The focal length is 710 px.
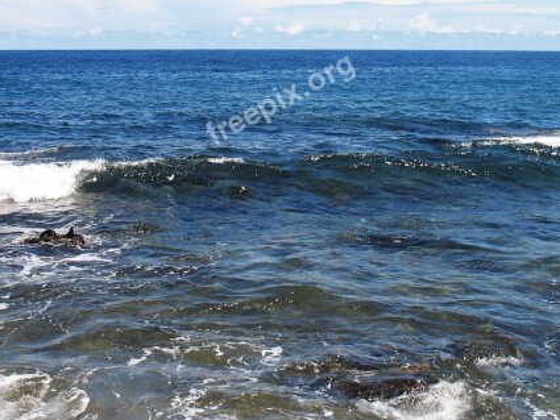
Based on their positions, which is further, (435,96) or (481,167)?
(435,96)

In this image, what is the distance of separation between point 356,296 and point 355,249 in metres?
3.36

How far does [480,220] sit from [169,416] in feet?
41.2

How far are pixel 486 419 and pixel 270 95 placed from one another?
55841mm

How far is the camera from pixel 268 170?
25.7 metres

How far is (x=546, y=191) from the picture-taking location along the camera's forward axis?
2334 cm

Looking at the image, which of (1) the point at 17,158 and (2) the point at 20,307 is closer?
(2) the point at 20,307

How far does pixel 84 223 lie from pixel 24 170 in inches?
250

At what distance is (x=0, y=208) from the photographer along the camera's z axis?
72.1 ft

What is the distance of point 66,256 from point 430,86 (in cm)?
6028

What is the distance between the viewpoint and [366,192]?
2305 centimetres

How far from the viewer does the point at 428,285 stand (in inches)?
570

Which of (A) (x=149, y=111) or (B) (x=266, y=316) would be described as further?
(A) (x=149, y=111)

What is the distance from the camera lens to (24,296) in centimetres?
1423

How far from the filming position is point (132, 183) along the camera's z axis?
79.1ft

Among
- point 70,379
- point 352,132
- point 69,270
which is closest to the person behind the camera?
point 70,379

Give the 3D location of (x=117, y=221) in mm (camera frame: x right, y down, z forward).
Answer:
(-4519, 303, 20193)

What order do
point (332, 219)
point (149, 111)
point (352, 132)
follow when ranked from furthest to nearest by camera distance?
point (149, 111) → point (352, 132) → point (332, 219)

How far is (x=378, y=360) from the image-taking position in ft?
36.9

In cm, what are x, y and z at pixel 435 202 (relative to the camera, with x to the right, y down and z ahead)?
(485, -25, 2192)

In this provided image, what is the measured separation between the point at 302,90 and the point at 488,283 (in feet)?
174

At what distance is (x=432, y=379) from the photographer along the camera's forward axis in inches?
415

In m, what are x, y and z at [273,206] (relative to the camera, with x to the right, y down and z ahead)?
(-0.19, -0.14, 21.66)
